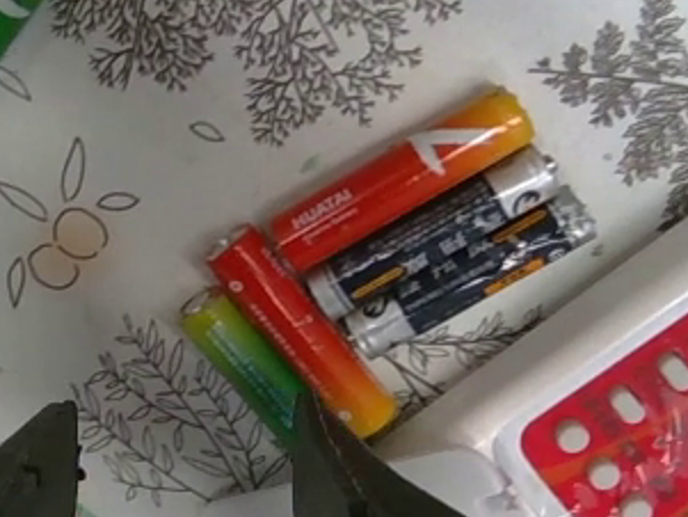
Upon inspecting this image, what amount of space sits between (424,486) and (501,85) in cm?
6.8

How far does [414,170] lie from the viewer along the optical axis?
0.476 feet

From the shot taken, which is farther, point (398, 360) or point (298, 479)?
point (398, 360)

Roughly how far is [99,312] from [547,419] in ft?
0.258

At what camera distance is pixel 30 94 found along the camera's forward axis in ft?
0.468

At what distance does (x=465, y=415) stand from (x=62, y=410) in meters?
0.068

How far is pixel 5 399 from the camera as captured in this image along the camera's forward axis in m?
0.161

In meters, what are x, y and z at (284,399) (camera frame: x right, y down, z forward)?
(-0.011, 0.025, 0.156)

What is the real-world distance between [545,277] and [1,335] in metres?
0.097

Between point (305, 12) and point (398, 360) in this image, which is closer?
point (305, 12)

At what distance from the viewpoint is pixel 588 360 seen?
15.1 centimetres

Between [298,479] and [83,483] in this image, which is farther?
[83,483]

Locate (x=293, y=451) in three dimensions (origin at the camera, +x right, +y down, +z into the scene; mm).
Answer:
(-9, 34, 157)

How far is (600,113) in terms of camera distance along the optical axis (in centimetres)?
15.4

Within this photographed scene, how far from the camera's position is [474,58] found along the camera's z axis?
0.488 ft

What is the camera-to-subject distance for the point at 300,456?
0.138 meters

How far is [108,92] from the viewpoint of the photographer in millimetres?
144

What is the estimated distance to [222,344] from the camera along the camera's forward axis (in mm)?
151

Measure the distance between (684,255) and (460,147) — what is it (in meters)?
0.040

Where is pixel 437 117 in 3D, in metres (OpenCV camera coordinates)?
(0.015, -0.023, 0.151)
